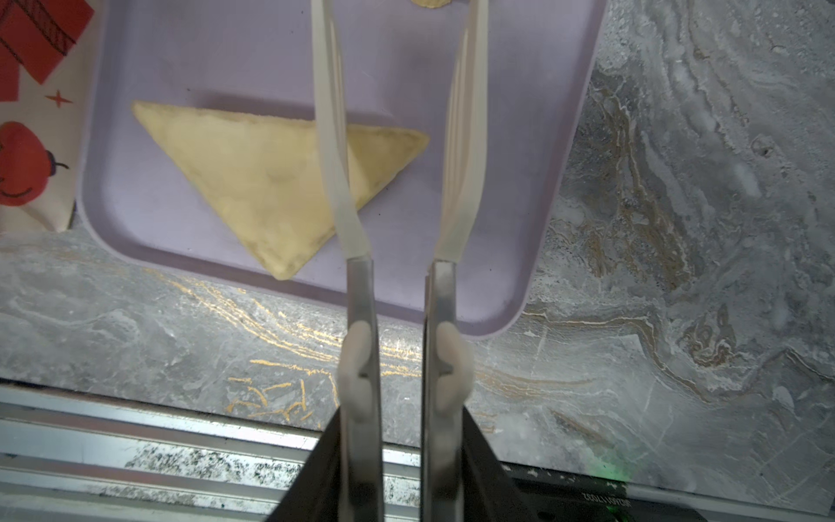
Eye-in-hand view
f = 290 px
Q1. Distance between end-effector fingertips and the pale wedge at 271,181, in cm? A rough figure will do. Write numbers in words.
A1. eleven centimetres

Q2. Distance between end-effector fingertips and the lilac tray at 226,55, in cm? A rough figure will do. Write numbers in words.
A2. twenty-one centimetres

